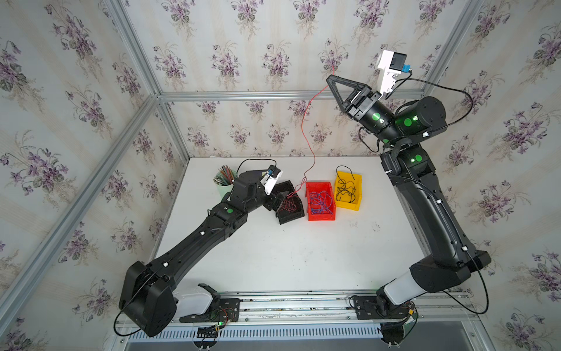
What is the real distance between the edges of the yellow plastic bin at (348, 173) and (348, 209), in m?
0.181
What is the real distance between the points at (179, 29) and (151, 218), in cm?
77.0
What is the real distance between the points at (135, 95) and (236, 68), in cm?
41.5
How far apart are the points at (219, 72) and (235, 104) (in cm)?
15.7
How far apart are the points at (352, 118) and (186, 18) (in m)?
0.742
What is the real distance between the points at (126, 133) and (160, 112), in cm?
27.9
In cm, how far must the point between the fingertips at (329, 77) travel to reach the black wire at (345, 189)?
70.8
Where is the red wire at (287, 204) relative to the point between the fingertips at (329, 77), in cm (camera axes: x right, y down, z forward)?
-7.5, 33.8, 56.3
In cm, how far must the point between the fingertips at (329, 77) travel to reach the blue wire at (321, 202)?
64.7
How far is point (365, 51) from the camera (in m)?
0.860
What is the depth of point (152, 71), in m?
0.885
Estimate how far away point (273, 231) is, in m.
0.946
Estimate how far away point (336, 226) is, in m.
0.954
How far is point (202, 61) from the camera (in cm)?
88.3
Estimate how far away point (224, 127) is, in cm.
113.0
